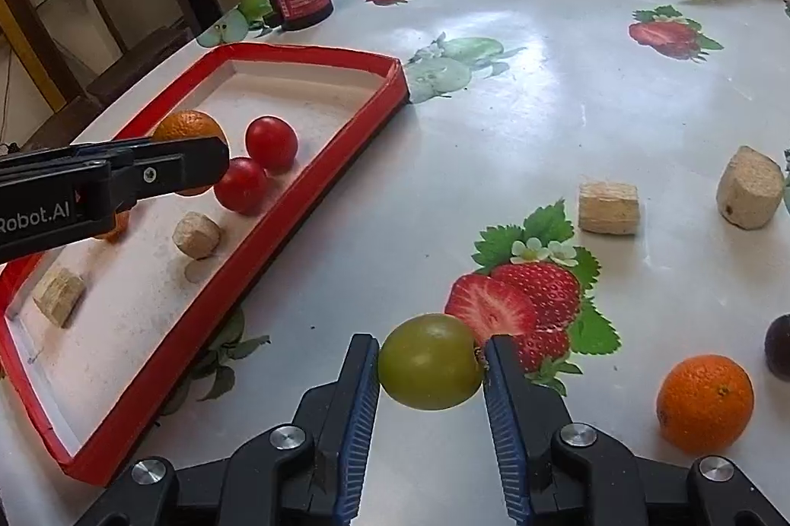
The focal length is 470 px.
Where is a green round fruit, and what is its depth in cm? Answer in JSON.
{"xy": [430, 368], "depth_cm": 10.7}
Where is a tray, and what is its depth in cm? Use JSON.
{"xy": [92, 381], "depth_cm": 20.3}
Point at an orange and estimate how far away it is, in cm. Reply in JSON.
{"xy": [705, 402], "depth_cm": 12.7}
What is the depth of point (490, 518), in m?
0.142
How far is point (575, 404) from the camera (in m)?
0.162
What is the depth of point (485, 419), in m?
0.166
